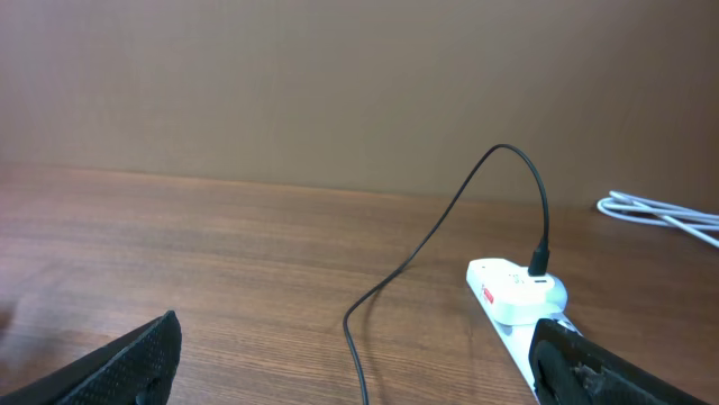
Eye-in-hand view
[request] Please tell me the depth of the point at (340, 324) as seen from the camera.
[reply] 35.0 cm
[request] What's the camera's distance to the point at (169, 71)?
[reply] 60.6 cm
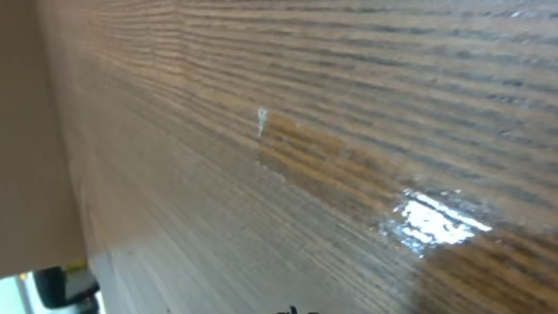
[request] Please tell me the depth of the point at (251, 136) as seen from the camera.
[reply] 13.9 cm
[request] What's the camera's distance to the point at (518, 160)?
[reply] 6.5 cm
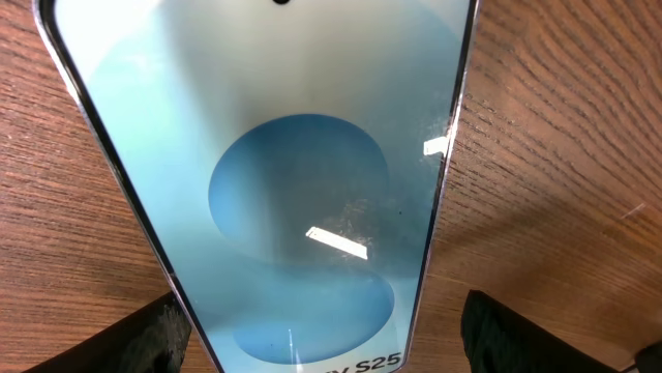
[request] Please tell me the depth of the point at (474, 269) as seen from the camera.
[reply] 12.7 cm
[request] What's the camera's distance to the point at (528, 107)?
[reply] 9.0 cm
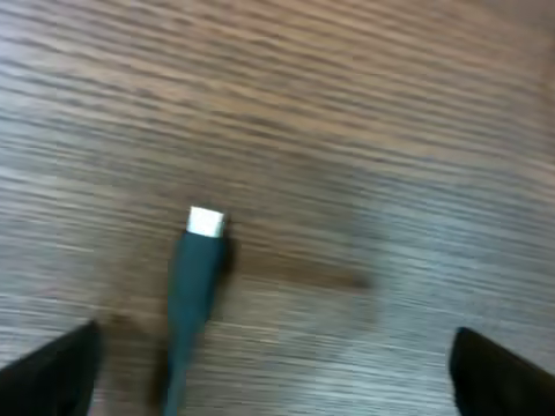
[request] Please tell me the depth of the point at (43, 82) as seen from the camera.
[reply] 8.8 cm
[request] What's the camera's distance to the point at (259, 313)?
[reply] 10.7 cm
